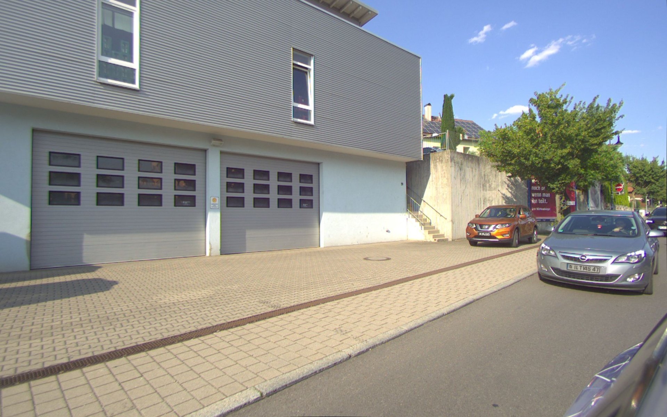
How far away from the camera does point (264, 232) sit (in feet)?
42.8

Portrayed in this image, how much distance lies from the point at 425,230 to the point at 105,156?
13.7 m

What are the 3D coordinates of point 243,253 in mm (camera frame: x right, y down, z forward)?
(-3048, 1660, 12284)

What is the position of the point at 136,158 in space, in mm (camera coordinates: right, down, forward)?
(-5803, -1328, 10408)

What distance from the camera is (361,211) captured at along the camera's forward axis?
52.4ft

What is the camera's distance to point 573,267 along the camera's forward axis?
629cm

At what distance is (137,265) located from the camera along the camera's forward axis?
9.37 meters

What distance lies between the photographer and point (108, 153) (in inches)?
392

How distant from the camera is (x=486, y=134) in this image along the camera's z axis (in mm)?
20025

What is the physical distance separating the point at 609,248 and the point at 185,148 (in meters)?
11.3

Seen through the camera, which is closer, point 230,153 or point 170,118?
point 170,118

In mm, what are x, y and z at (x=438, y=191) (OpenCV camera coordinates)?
(5654, -644, 17811)

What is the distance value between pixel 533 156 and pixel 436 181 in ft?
14.9

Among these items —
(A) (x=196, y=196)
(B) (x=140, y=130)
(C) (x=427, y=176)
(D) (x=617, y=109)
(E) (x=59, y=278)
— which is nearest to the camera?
(E) (x=59, y=278)

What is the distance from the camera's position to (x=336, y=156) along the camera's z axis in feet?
49.6

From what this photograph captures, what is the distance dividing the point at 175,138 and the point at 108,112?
1.99m

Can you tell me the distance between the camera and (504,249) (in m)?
12.1

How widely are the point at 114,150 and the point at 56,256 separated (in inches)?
124

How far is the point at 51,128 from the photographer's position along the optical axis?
8.97 metres

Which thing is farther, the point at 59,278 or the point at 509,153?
the point at 509,153

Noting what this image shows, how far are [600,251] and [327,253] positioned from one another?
737 cm

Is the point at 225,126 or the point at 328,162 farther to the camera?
the point at 328,162

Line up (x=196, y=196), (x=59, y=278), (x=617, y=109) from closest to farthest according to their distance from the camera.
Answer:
(x=59, y=278), (x=196, y=196), (x=617, y=109)
